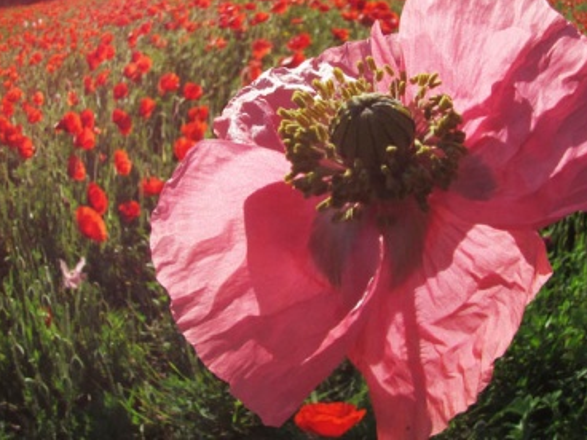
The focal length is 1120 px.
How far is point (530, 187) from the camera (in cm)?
18.7
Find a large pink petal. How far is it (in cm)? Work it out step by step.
Location: (256, 275)
Edge pixels: (195, 147), (307, 392)
Apparent span = sqrt((307 - 195)^2 + (392 - 147)^2) = 269 px
True span ≈ 4.8 cm
Distance = focal length * true span / apparent span = 1120 * 4.8 / 269 = 20.0 cm
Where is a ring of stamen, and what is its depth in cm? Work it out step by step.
Location: (370, 139)
Edge pixels: (284, 145), (463, 133)
Apparent span = sqrt((463 - 284)^2 + (145 - 133)^2) = 179 px
True span ≈ 3.2 cm
Distance = focal length * true span / apparent span = 1120 * 3.2 / 179 = 20.0 cm
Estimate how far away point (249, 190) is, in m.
0.209
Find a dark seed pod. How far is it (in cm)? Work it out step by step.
Location: (372, 129)
Edge pixels: (330, 136), (413, 123)
Apparent span = sqrt((413 - 330)^2 + (136 - 123)^2) = 84 px
True span ≈ 1.5 cm
Distance = focal length * true span / apparent span = 1120 * 1.5 / 84 = 20.0 cm
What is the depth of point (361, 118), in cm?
19.4
